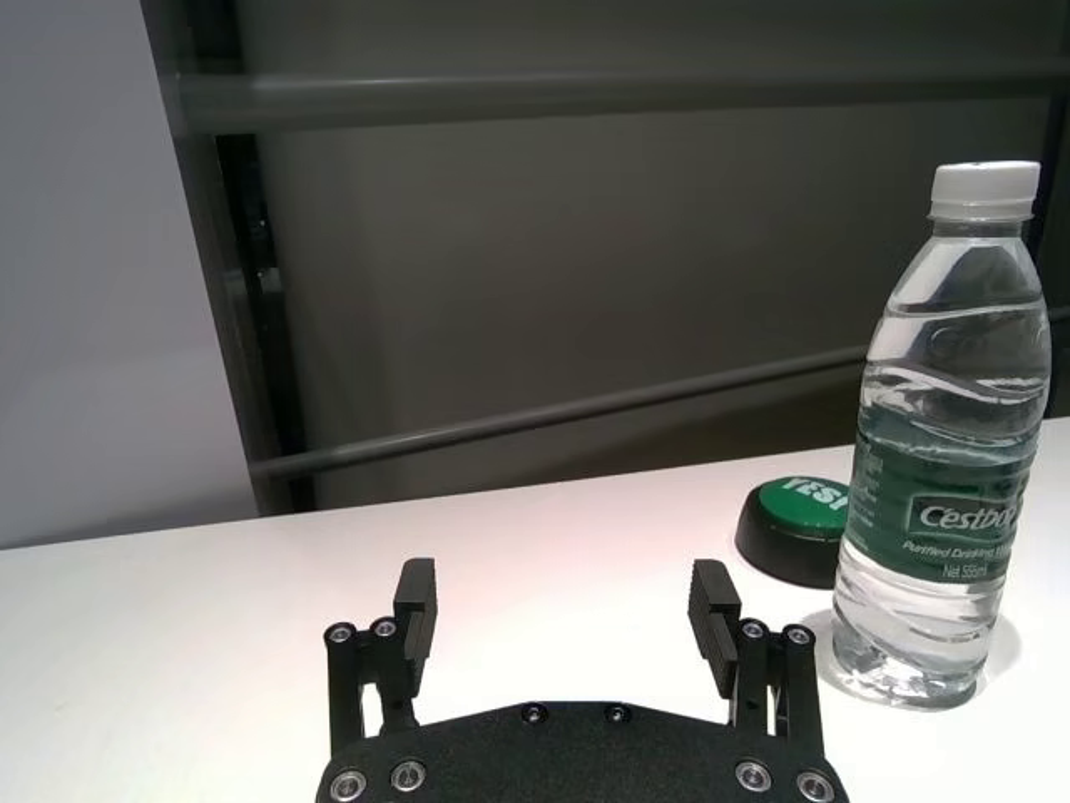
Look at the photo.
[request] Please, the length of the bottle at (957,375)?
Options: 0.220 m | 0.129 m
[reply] 0.220 m
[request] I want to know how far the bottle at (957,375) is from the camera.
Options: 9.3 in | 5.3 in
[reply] 9.3 in
